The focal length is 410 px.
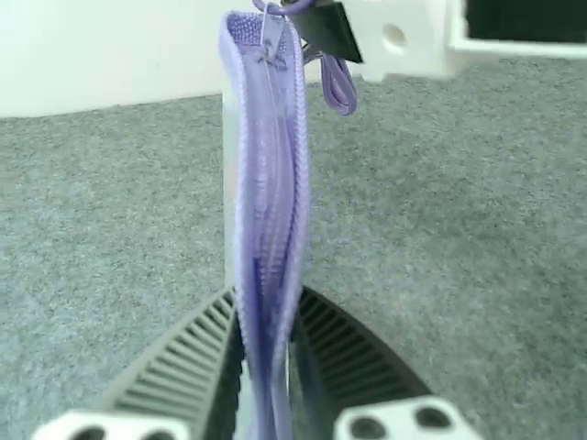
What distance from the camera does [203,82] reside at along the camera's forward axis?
0.47 m

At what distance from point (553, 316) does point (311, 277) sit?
0.19 metres

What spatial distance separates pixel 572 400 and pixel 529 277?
0.10m

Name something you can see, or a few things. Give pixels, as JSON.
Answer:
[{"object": "pouch", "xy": [267, 183]}]

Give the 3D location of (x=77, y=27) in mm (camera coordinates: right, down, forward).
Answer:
(-199, -178, 384)

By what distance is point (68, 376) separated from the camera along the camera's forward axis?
27.2 cm

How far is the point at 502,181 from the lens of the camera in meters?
0.42

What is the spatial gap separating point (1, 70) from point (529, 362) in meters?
0.52

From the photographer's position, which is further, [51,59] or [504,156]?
[504,156]

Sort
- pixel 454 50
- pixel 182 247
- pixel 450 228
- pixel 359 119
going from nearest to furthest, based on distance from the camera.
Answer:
pixel 454 50 → pixel 182 247 → pixel 450 228 → pixel 359 119

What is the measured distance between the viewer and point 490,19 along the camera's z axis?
11.0 centimetres

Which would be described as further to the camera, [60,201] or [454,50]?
[60,201]

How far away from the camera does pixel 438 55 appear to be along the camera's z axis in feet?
0.41

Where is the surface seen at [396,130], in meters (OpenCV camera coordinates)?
(0.116, -0.100, 0.461)

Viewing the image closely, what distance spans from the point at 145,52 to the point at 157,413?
420 mm

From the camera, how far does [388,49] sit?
138mm

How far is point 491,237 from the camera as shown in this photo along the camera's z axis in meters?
0.37

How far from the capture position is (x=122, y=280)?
319 millimetres
